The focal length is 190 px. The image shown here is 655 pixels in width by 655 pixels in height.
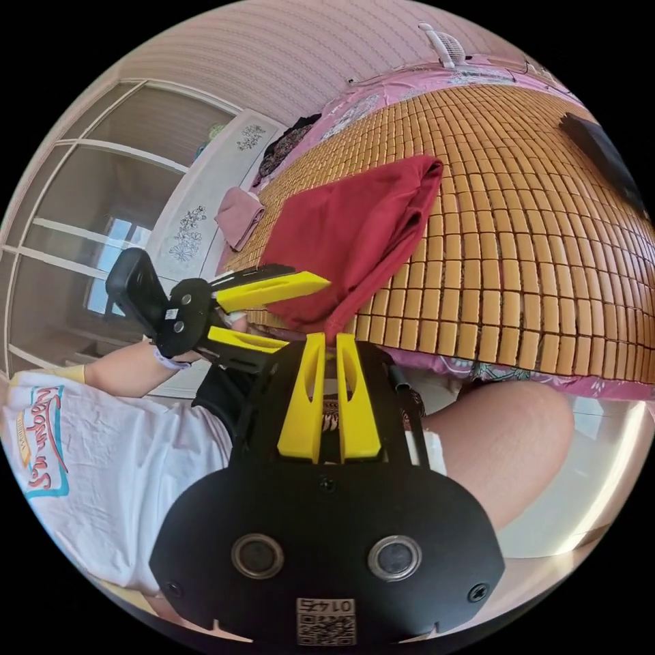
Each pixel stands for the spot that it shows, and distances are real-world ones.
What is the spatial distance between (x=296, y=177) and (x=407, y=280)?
0.692 meters

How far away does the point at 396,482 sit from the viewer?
0.142ft

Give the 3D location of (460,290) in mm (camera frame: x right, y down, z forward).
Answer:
(152, -51, 188)

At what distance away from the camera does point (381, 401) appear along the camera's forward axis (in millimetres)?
74

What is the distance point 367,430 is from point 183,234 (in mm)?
1460

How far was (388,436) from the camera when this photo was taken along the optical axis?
0.200 ft

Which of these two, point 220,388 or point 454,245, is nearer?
point 454,245

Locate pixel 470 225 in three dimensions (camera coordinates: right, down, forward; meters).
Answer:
(0.182, -0.140, 0.183)

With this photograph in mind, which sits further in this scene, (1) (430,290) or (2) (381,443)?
(1) (430,290)

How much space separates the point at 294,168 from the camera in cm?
66.0

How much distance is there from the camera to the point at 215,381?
0.396m

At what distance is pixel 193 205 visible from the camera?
0.919m

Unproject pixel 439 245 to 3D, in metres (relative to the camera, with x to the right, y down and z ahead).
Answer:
(0.144, -0.115, 0.210)

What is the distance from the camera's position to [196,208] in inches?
36.88

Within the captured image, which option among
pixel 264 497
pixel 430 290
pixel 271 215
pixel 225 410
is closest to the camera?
pixel 264 497

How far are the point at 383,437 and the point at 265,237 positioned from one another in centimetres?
73.2

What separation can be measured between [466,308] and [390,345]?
104 millimetres

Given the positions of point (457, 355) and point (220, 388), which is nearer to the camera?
point (457, 355)

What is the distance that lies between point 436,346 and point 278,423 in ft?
0.648

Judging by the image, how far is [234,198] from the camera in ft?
2.424

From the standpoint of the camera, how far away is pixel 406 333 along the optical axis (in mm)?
228

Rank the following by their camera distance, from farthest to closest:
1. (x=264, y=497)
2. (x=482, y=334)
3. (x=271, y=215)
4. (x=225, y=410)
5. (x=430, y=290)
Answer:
(x=271, y=215)
(x=225, y=410)
(x=430, y=290)
(x=482, y=334)
(x=264, y=497)

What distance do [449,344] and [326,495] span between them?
0.204 meters
